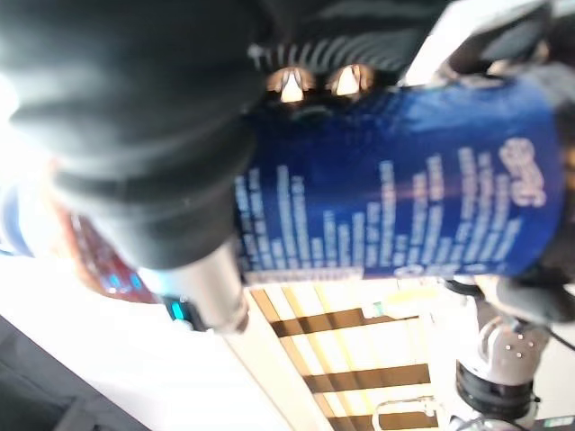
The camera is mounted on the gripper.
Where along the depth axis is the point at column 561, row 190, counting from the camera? 8.3 cm
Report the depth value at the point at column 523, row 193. 8.3 cm
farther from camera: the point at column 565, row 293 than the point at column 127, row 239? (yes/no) yes
